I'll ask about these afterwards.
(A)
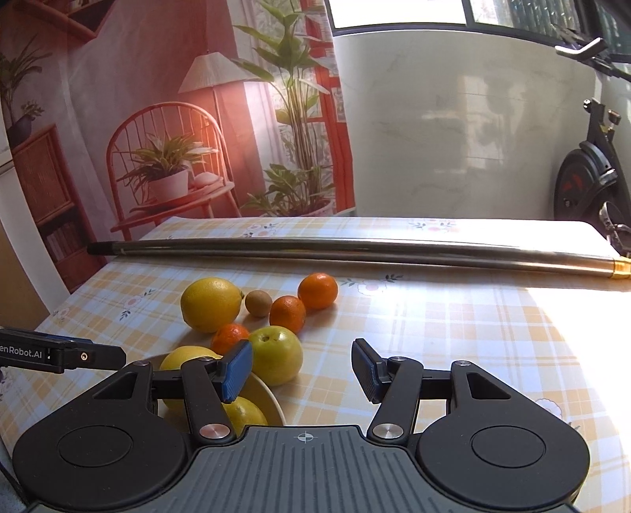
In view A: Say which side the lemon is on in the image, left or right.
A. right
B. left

B

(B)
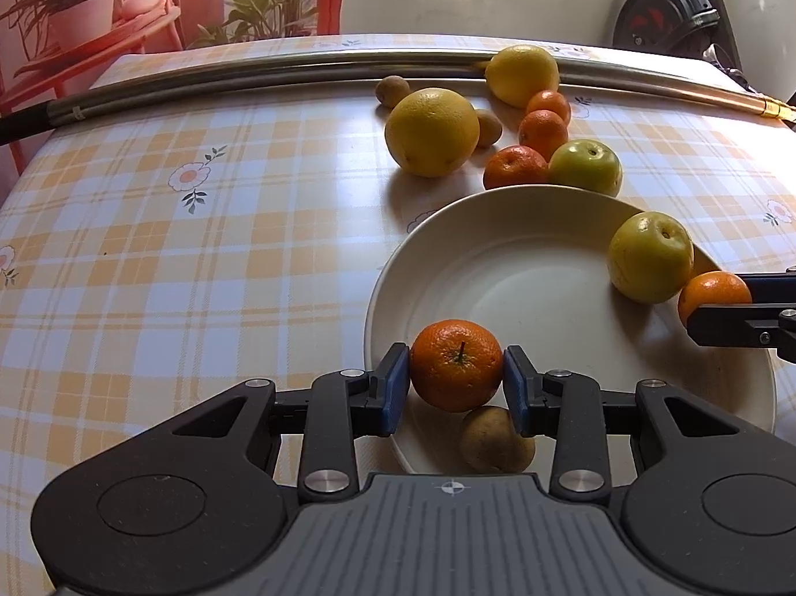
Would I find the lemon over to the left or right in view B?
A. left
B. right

B

